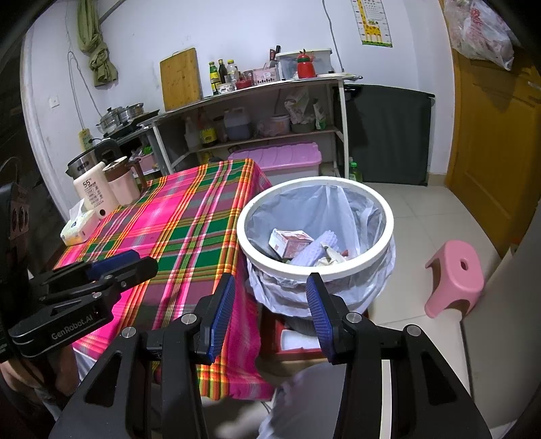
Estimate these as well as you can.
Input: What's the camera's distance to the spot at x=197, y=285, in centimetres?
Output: About 24.8 cm.
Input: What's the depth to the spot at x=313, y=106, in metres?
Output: About 1.032 m.
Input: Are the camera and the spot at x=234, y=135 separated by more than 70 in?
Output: Nope.
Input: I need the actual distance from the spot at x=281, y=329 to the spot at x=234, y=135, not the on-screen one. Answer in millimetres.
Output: About 1167 mm.
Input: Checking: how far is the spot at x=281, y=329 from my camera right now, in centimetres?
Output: About 43.0 cm.
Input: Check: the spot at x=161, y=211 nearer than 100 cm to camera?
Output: Yep.
